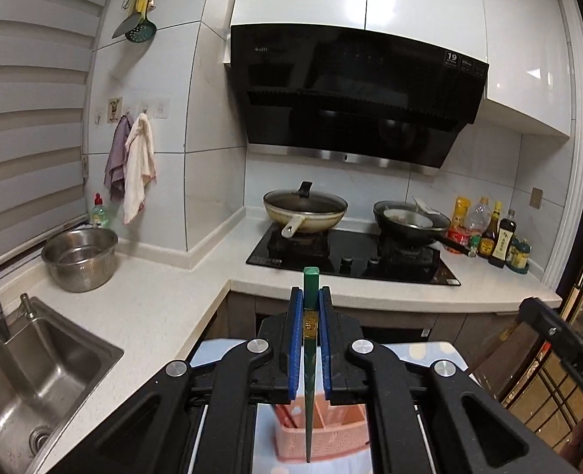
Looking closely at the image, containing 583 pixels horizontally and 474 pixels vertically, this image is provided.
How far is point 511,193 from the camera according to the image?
3.533 feet

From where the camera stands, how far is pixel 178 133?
0.659 m

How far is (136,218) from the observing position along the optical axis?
0.773m

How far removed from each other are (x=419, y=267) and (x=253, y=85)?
0.895 metres

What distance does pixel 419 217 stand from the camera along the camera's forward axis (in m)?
0.952

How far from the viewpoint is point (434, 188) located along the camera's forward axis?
3.777 ft

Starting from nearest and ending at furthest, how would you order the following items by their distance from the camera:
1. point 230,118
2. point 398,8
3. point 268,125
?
1. point 398,8
2. point 230,118
3. point 268,125

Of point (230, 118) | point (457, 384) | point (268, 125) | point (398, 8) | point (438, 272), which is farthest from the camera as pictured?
point (268, 125)

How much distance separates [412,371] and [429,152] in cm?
115.2

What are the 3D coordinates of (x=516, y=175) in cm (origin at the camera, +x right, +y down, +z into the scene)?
(121.7, -32.1, 103.0)

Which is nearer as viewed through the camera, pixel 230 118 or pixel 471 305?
pixel 471 305

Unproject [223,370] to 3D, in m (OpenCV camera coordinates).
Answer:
(-0.019, 0.037, 0.065)

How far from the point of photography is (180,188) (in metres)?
0.714

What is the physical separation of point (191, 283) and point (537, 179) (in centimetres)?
154.9

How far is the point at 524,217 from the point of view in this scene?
96.9cm

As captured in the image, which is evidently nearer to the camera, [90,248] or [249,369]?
[249,369]

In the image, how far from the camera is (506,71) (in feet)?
1.878

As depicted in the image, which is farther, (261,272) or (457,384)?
(261,272)

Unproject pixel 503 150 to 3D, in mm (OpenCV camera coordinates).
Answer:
(1110, -446, 1016)

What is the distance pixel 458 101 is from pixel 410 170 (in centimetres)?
47.4

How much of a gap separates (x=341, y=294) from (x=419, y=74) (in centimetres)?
74.4

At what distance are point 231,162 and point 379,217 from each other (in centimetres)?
63.1

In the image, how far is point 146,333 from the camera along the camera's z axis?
1.670 ft
